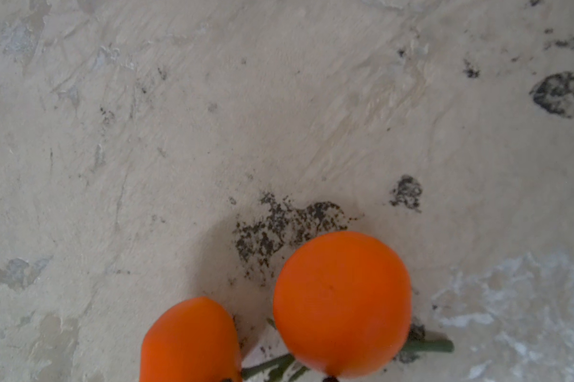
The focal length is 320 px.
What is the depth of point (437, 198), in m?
0.12
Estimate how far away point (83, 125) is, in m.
0.16
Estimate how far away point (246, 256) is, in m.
0.14
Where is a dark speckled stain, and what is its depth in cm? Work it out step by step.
Position in the image: (290, 224)
Opposite edges: (239, 256), (319, 201)
Span in the image = √((319 - 239)² + (256 - 201)²) = 97 px
Real span ≈ 4.0 cm
Depth = focal length × real span / span in the image = 320 × 4.0 / 97 = 13.2 cm
